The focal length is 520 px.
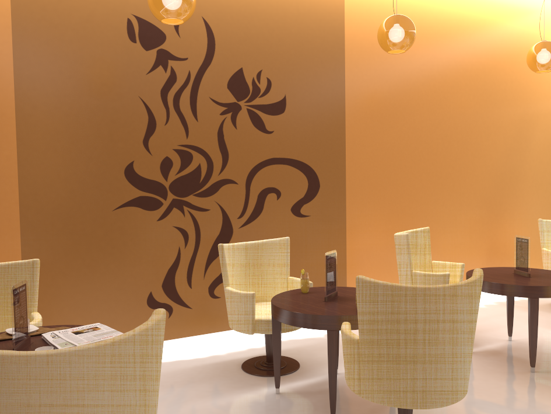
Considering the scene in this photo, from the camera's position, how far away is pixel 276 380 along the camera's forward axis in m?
3.65

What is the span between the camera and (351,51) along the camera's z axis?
543 cm

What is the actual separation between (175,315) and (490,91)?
4666mm

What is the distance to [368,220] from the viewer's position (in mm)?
5626

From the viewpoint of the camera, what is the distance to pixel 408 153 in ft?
19.2

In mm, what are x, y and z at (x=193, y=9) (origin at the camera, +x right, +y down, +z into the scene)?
(-505, -1223, 3207)

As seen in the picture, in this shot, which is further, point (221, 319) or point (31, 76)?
point (221, 319)

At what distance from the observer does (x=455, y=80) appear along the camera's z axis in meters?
6.16

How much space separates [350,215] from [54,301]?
2.98 m

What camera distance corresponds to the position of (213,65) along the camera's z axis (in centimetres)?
473

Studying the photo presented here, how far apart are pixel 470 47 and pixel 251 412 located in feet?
16.5

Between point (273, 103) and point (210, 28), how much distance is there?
89 centimetres

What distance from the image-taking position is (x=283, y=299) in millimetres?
3617

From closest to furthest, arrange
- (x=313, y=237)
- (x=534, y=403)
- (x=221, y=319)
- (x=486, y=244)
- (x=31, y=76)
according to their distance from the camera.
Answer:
(x=534, y=403) → (x=31, y=76) → (x=221, y=319) → (x=313, y=237) → (x=486, y=244)

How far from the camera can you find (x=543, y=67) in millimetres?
4814

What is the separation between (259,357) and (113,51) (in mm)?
2843

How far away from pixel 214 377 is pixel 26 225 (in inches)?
74.4

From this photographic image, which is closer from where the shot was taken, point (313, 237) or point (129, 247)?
point (129, 247)

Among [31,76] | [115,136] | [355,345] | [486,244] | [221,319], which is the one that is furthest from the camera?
[486,244]

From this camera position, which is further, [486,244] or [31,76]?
[486,244]

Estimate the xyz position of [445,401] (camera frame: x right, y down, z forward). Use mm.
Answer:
(861, 982, 2607)

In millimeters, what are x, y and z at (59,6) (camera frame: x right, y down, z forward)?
(-1710, -1589, 4110)

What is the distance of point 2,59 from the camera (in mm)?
3935
